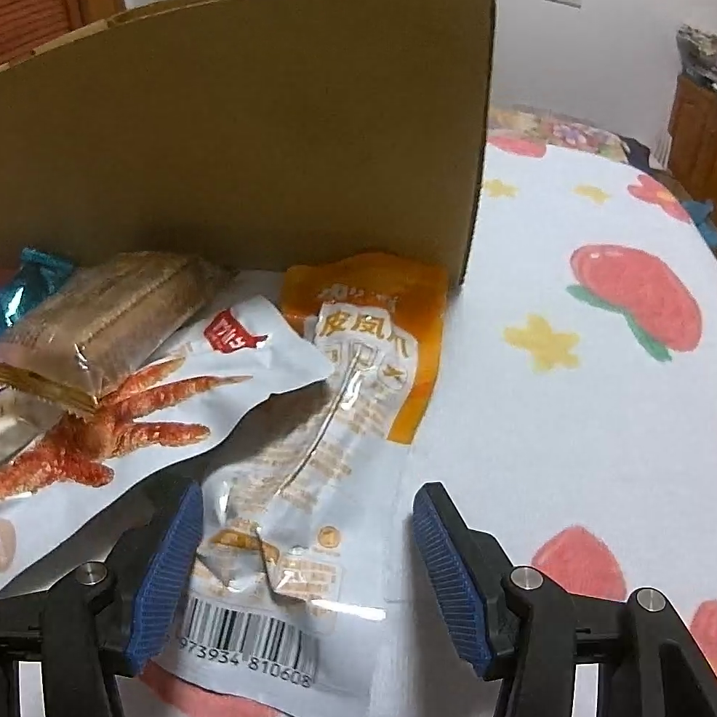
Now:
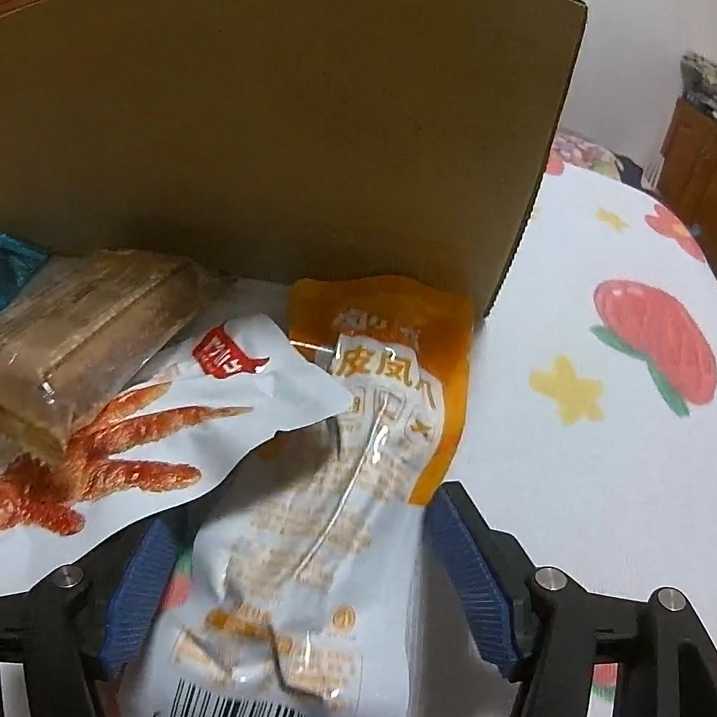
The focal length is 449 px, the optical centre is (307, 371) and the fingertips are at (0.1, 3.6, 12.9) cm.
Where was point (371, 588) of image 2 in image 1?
[354, 512]
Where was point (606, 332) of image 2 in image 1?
[583, 291]
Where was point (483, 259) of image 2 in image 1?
[447, 230]
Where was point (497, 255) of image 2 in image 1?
[460, 225]
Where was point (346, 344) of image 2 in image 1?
[327, 310]
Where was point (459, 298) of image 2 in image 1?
[432, 268]
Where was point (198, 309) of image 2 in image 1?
[206, 298]
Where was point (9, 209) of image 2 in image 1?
[37, 225]
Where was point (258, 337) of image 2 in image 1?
[258, 317]
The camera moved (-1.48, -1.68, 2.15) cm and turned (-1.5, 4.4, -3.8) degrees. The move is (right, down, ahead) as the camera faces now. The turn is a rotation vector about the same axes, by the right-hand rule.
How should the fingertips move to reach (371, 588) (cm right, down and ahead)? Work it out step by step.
In image 1: (354, 512)
Lens distortion: too large to triangulate
Estimated depth ≈ 10.5 cm
Right of the camera ≈ 1.6 cm
Down from the camera ≈ 5.6 cm
Offset = (right, down, depth) − fingertips = (1.6, 5.6, 10.5) − (0.1, 3.6, 12.9) = (1.5, 2.0, -2.4) cm
Between the fingers? maybe
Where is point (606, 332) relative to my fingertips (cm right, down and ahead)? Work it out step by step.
In image 1: (583, 291)
Lens distortion: too large to triangulate
Estimated depth ≈ 16.3 cm
Right of the camera ≈ 13.0 cm
Down from the camera ≈ -1.7 cm
Offset = (right, down, depth) − fingertips = (13.0, -1.7, 16.3) − (0.1, 3.6, 12.9) = (12.9, -5.3, 3.4) cm
Between the fingers? no
